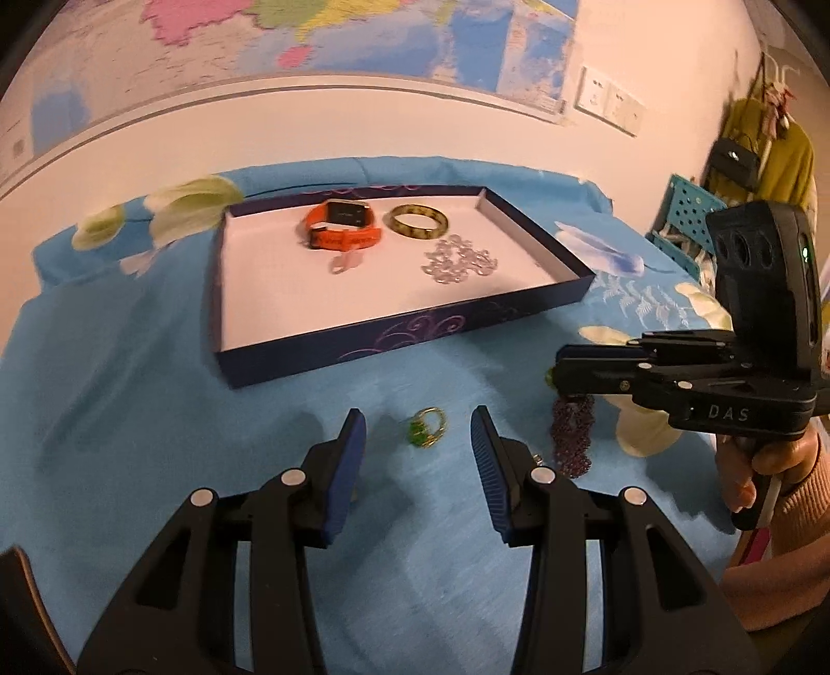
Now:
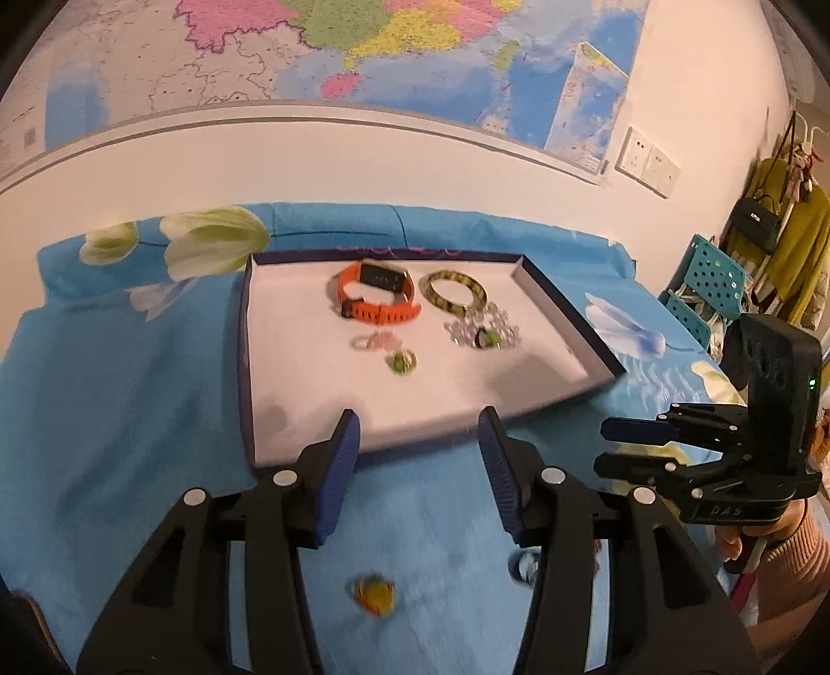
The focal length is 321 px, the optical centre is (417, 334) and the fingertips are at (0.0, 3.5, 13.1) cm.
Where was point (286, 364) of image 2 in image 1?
[258, 289]
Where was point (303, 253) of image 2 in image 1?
[273, 200]
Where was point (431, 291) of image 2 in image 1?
[394, 221]
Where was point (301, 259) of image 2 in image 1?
[272, 207]
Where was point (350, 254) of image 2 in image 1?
[316, 197]
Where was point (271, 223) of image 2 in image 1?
[244, 184]
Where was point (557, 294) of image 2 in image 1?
[523, 217]
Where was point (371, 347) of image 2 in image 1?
[339, 270]
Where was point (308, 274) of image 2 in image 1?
[279, 219]
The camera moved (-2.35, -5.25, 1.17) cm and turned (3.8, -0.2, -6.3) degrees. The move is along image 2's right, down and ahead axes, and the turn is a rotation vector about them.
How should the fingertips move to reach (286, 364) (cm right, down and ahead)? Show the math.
Same point in image 1: (258, 289)
Lens distortion: too large to triangulate
Estimated depth ≈ 20.4 cm
Right of the camera ≈ -8.9 cm
Down from the camera ≈ 2.0 cm
Offset = (right, down, depth) − fingertips = (-8.9, 2.0, 20.4) − (0.0, 3.5, 13.1) = (-8.9, -1.5, 7.3) cm
Between the fingers? no
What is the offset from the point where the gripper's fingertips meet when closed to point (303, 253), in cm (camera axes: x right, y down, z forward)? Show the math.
Same point in image 1: (273, 200)
Lens distortion: too large to triangulate
Estimated depth ≈ 25.8 cm
Right of the camera ≈ -9.9 cm
Down from the camera ≈ -7.0 cm
Offset = (right, down, depth) − fingertips = (-9.9, -7.0, 25.8) − (0.0, 3.5, 13.1) = (-9.9, -10.5, 12.7) cm
Between the fingers? no
